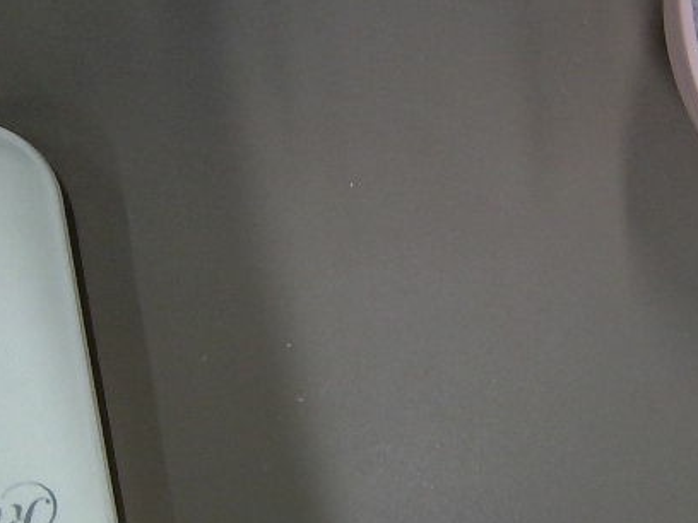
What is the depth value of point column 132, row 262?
I'd estimate 35.3 cm.
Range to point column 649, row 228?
That's 33.6 cm.
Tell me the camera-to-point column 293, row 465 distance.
36.0 cm.
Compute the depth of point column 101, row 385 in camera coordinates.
36.1 cm, roughly.
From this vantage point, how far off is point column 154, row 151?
Roughly 34.5 cm from the viewpoint.
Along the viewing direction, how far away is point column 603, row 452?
It's about 35.0 cm away.
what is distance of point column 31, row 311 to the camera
Somewhere near 35.7 cm.
